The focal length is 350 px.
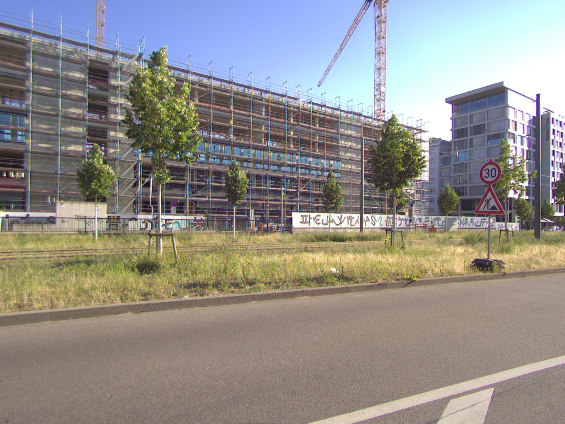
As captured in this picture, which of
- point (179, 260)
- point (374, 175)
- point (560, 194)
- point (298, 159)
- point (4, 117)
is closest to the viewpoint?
point (179, 260)

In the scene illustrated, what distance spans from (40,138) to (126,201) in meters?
10.9

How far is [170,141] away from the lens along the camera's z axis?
936 cm

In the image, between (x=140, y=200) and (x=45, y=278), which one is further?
(x=140, y=200)

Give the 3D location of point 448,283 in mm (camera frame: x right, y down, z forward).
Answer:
(3629, 1507, 7789)

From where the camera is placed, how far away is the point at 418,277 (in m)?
7.86

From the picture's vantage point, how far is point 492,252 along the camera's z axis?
41.8 ft

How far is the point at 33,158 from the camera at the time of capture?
36.2 metres

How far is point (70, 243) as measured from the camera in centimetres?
1781

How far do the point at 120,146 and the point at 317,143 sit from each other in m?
37.0

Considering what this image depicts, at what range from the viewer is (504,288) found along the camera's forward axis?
747cm

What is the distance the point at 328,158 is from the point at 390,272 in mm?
53794

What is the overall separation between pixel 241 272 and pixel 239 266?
162cm

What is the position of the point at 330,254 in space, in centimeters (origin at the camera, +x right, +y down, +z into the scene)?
(186, 159, 1356)

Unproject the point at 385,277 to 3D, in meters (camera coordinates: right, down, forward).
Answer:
(2.15, 1.31, 7.34)

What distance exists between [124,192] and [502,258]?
40.2 metres

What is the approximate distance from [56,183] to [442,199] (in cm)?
4561

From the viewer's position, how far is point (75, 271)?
26.5 feet

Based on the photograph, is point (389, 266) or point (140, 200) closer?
point (389, 266)

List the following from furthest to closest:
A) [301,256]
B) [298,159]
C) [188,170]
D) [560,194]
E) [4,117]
[298,159]
[188,170]
[4,117]
[560,194]
[301,256]

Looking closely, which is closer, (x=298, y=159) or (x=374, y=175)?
(x=374, y=175)

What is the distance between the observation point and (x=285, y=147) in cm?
5416

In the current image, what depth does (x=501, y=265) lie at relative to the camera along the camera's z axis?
9.78 meters
